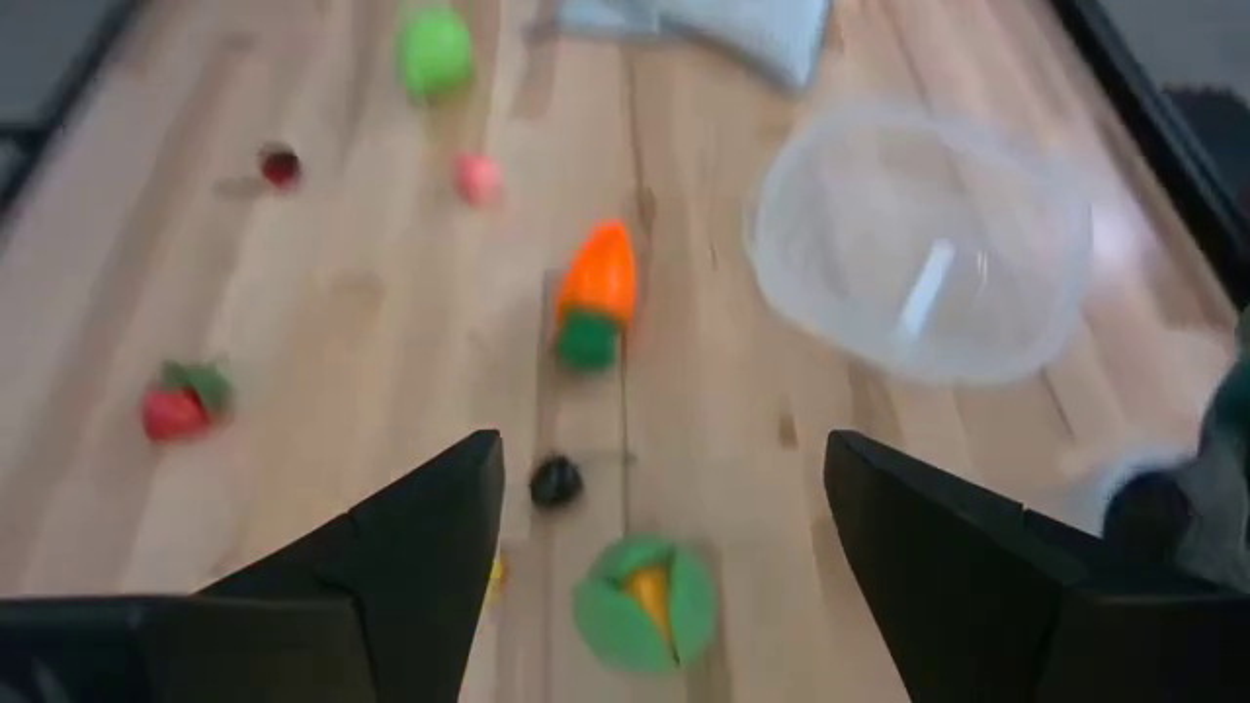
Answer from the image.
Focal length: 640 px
Q1. Is the dark cherry near (557, 487)'s width under 6 cm?
A1. yes

